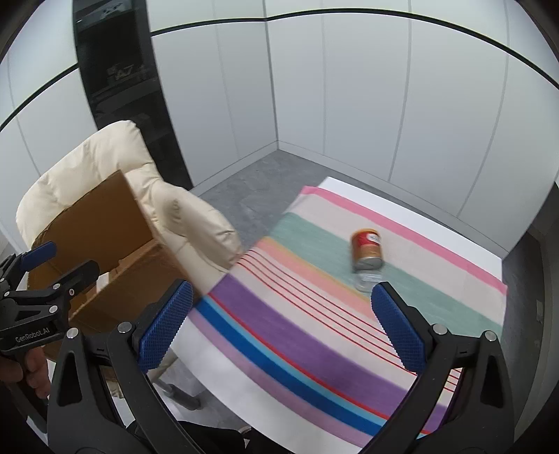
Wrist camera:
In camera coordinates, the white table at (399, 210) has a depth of 46.4 cm.
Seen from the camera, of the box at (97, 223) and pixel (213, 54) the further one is pixel (213, 54).
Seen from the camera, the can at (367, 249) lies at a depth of 33.5 cm.
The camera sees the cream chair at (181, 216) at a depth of 44.5 cm.
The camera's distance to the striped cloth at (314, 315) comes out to 31.7 cm.
